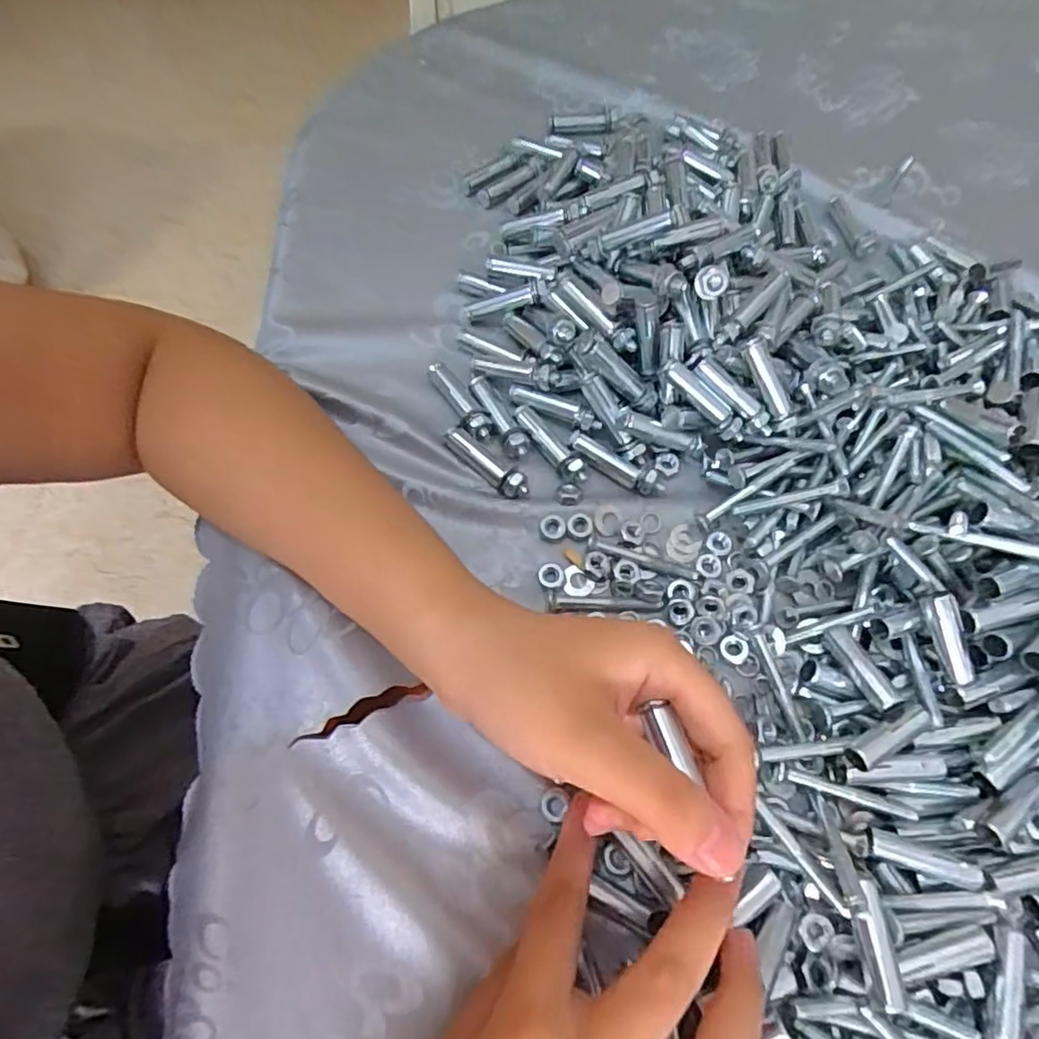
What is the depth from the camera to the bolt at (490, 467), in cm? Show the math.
Edge pixels: (448, 429), (525, 495)
Physical size across the view ≈ 5.3 cm
Apparent size = √((525 − 448)² + (495 − 429)²) = 101 px
Focal length ≈ 610 px
Distance = focal length × physical size / apparent size = 610 × 5.3 / 101 = 32.0 cm
